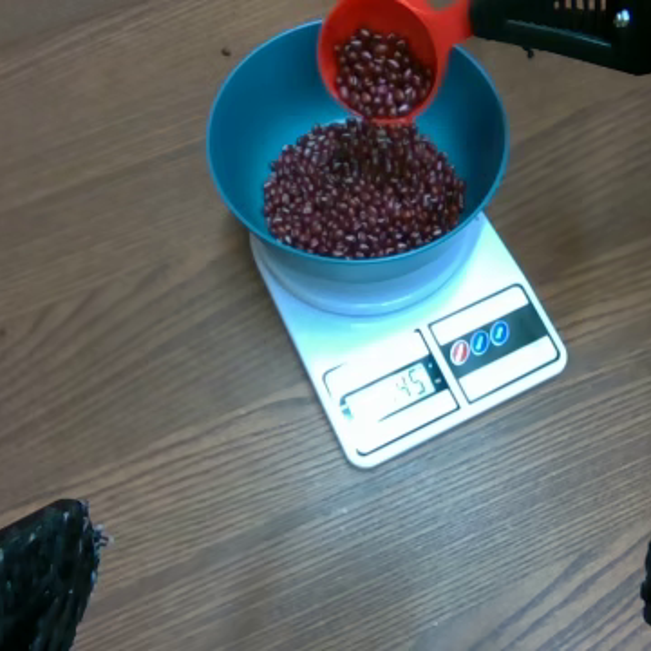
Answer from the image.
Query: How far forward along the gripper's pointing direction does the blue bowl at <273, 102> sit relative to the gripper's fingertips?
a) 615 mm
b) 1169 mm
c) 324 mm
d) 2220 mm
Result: c
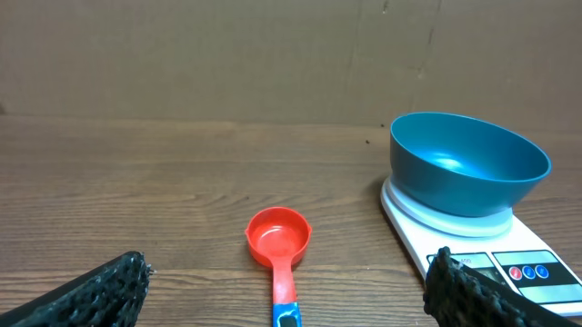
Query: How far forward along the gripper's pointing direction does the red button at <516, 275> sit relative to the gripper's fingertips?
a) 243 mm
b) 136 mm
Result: b
